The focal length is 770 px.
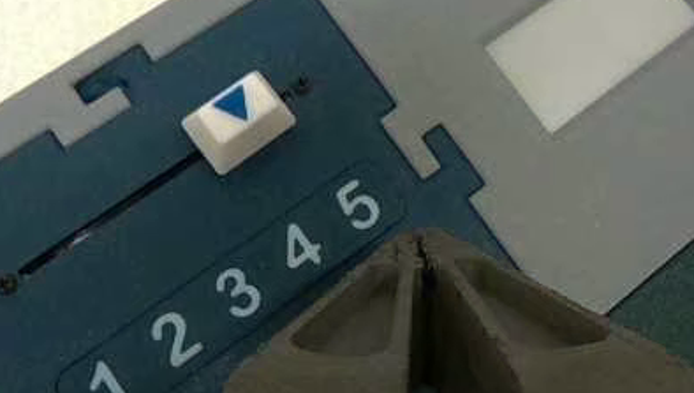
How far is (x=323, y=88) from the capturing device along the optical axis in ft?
0.534

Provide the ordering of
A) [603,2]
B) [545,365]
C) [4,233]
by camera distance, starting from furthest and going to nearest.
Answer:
[603,2], [4,233], [545,365]

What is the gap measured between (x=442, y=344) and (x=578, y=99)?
7.5 centimetres

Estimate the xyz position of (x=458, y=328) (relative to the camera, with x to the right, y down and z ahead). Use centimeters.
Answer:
(1.6, 1.8, 10.7)

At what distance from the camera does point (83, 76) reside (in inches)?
6.24

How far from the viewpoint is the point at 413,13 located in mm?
167

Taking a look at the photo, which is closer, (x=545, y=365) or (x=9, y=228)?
(x=545, y=365)

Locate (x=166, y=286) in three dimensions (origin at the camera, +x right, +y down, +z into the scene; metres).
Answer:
(-0.035, 0.018, 0.154)

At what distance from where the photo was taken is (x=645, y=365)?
8.2 centimetres

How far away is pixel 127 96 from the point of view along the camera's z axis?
0.520ft

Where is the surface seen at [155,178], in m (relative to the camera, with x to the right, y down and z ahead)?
(-0.039, -0.004, 0.157)

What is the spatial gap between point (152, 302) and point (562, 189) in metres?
0.089

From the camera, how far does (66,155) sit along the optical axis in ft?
0.510

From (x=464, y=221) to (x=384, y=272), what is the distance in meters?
0.050

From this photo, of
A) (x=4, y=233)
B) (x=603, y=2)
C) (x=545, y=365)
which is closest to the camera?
(x=545, y=365)

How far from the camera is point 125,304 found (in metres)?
0.153

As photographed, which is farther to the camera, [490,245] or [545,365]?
[490,245]

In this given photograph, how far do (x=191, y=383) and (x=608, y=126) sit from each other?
10.4 cm

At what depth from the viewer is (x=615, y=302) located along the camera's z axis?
163 mm

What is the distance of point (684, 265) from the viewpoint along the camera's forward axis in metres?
0.165

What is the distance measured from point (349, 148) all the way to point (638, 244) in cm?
6.6

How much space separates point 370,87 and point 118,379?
0.254 ft

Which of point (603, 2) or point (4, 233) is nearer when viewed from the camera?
point (4, 233)
